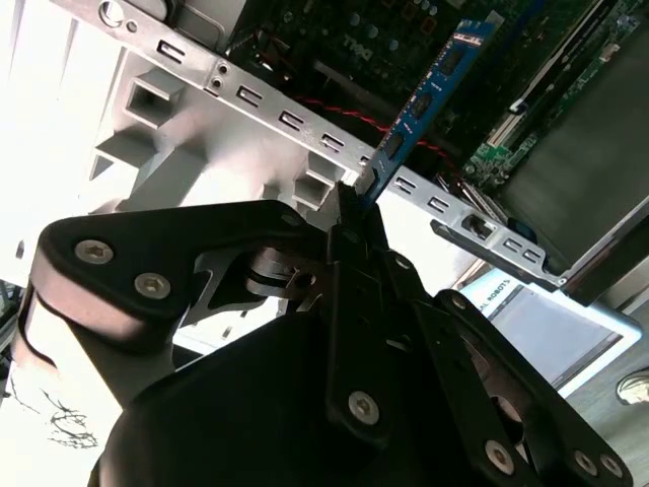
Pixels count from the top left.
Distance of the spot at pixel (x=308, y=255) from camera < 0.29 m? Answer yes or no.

Yes

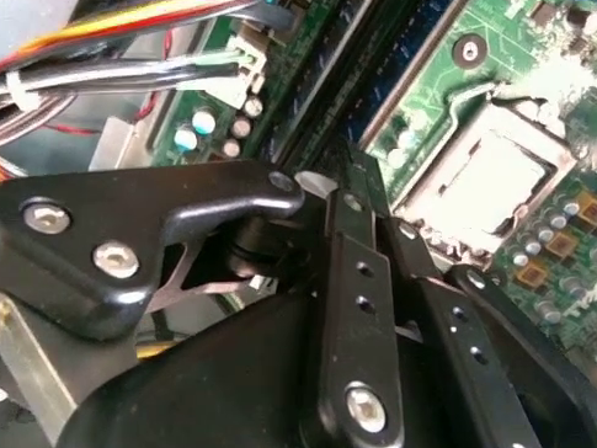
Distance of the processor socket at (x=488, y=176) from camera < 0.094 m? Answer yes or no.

No

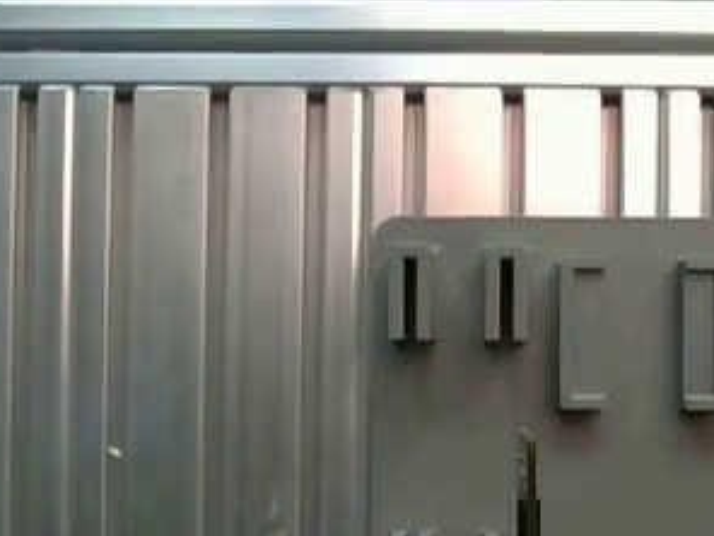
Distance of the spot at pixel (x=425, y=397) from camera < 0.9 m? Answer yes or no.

Yes

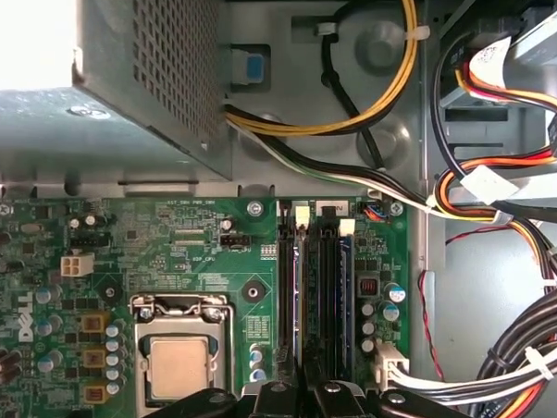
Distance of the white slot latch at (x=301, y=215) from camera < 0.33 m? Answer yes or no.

Yes

